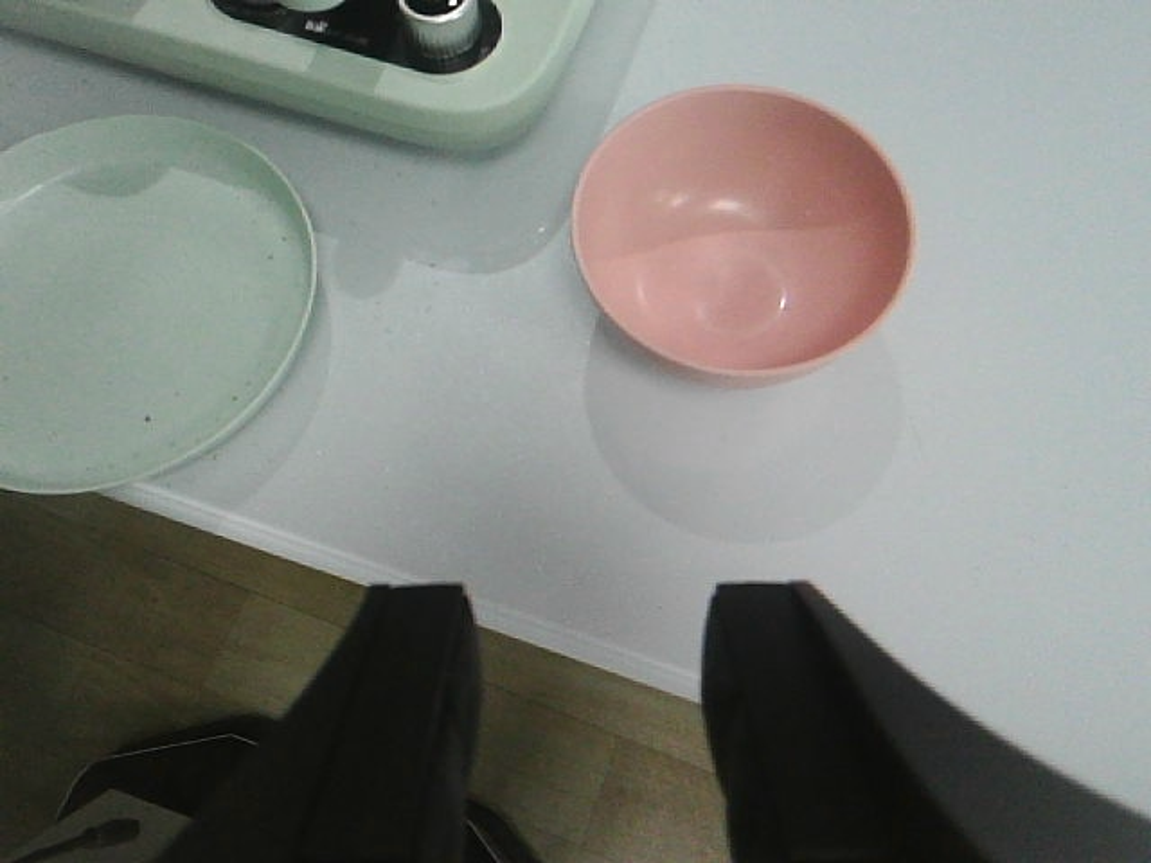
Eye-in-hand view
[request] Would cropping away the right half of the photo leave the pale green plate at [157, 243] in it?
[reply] yes
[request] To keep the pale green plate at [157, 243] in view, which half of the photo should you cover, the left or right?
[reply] right
